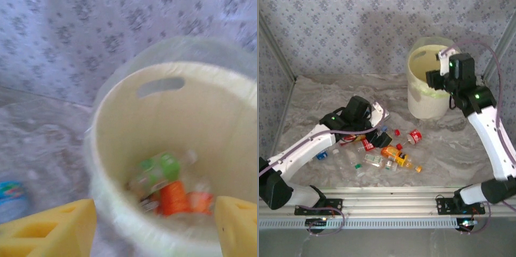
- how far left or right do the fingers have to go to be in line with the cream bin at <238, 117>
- right by 145mm
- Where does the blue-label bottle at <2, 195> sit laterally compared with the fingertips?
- left by 292mm
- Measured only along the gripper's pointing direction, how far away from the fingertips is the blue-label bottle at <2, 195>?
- 239mm
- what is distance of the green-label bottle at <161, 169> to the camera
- 410mm
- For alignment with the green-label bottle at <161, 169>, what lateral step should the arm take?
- right by 15mm
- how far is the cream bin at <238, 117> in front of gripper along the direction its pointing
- 260mm
